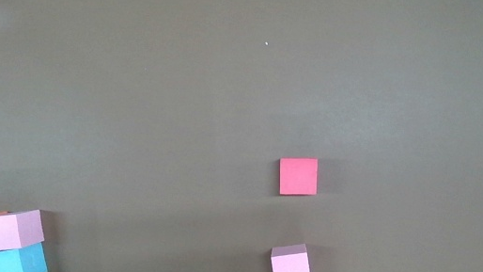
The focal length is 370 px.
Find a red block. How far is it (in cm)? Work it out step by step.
Location: (298, 175)
Edges: (279, 176), (317, 176)
Apparent span = 317 - 279 = 38 px
True span: about 6.0 cm
Distance from the camera = focal length * true span / apparent span = 370 * 6.0 / 38 = 58.4 cm
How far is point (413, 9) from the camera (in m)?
0.61
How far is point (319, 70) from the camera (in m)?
0.63
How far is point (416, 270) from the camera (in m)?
0.65
